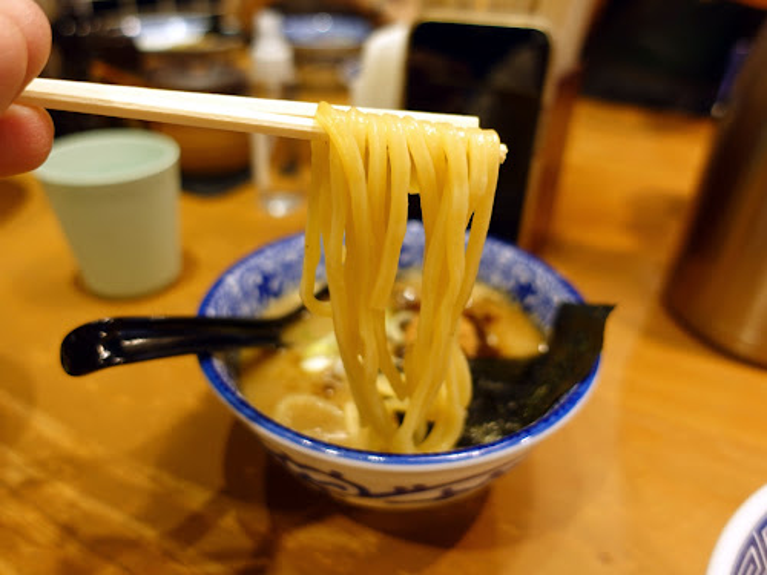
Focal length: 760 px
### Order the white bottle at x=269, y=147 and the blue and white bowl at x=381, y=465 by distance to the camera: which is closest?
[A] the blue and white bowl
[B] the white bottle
[A]

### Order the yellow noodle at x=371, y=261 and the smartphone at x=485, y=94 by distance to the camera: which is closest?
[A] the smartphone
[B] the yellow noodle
[B]

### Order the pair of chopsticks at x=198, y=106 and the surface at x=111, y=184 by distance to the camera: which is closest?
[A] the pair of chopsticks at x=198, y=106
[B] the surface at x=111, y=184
[A]

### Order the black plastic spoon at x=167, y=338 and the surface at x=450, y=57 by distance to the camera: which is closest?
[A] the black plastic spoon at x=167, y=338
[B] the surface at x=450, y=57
[A]

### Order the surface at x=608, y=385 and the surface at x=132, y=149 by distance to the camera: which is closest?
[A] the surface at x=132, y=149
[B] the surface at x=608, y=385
[B]

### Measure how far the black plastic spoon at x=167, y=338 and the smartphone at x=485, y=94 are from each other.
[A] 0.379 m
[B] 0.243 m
[B]

